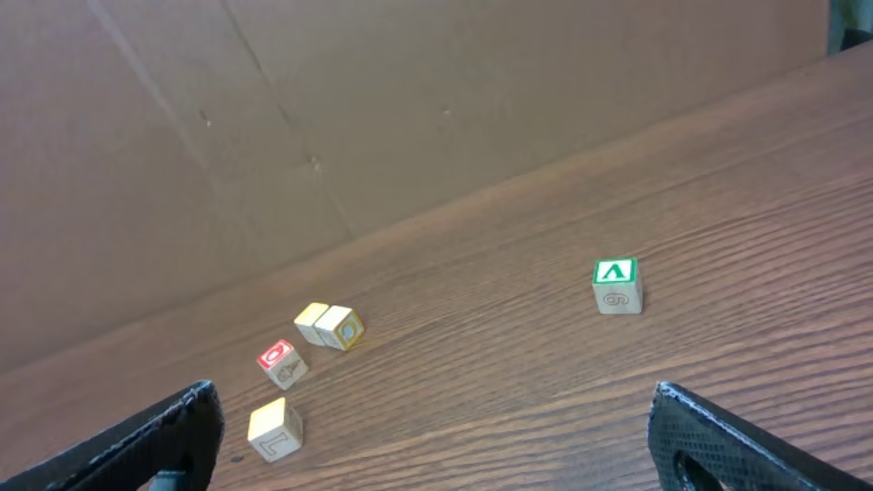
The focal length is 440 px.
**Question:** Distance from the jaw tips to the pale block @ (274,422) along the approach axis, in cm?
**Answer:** Approximately 18.0 cm.

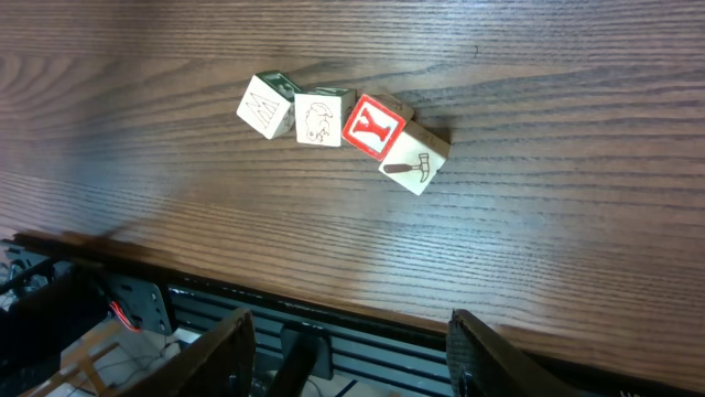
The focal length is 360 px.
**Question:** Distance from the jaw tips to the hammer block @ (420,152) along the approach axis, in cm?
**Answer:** Approximately 12.5 cm.

